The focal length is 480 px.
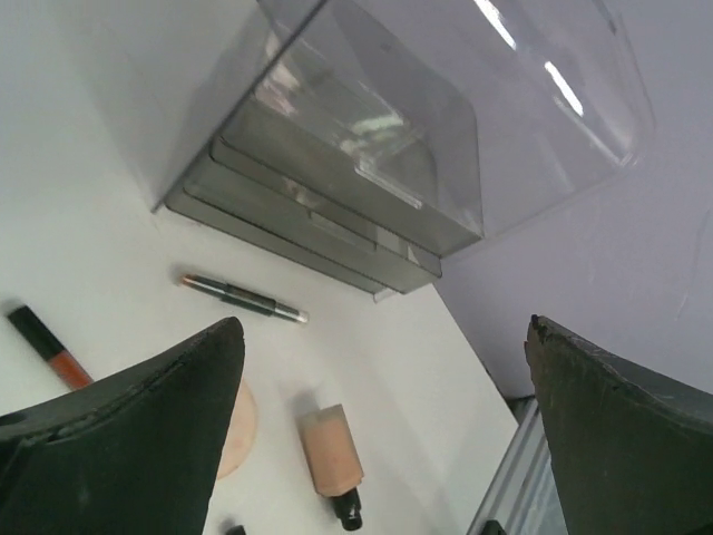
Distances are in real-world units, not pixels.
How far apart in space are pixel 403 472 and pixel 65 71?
46.8 centimetres

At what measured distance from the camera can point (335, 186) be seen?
0.375 m

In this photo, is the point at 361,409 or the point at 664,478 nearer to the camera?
the point at 664,478

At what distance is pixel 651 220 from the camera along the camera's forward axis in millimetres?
510

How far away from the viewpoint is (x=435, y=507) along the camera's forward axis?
483 millimetres

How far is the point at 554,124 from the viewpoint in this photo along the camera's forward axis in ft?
1.149

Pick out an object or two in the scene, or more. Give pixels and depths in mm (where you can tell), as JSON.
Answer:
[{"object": "tan bottle", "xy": [330, 451], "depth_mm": 398}, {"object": "compact", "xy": [237, 429]}, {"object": "dark pencil", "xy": [243, 298], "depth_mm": 417}]

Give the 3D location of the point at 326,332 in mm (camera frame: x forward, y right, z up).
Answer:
(479, -28, -65)

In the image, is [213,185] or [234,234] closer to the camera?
[213,185]

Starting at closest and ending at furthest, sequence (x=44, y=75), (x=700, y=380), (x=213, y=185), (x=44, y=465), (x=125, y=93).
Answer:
(x=44, y=465), (x=213, y=185), (x=44, y=75), (x=125, y=93), (x=700, y=380)

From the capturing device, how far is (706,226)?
48.2 cm

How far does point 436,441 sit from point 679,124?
1.373 ft

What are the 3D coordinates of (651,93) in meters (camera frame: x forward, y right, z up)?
(0.466, 0.301, 0.178)

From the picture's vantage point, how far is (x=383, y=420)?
0.483 m

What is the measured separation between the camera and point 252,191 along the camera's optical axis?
1.183 feet

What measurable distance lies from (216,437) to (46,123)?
1.173 ft

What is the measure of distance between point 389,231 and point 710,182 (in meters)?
0.342

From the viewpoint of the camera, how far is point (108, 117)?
0.416 metres
